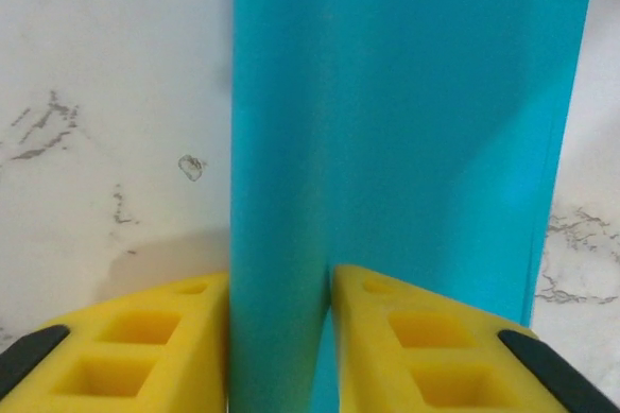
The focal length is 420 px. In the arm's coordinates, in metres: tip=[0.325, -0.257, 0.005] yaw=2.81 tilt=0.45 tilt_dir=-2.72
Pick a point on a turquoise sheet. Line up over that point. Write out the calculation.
Turquoise sheet: at (409, 33)
Where the gripper would land: (283, 285)
Error right in the image ≈ 0.025 m
Error up in the image ≈ 0.055 m
Image right, in the arm's axes = (cos(yaw), sin(yaw)) = (cos(2.81), sin(2.81)) = (-0.946, 0.326)
Image up, in the arm's axes = (-sin(yaw), cos(yaw)) = (-0.326, -0.946)
Move = error right × image right + error up × image up = 0.025 × (-0.946, 0.326) + 0.055 × (-0.326, -0.946) = (-0.042, -0.044) m
Goal = tip + move = (0.325, -0.257) + (-0.042, -0.044) = (0.283, -0.301) m
Length of the move = √((-0.042)² + (-0.044)²) = 0.061 m
Already lined up (within 0.02 m)? 0.061 ≥ 0.02, so no
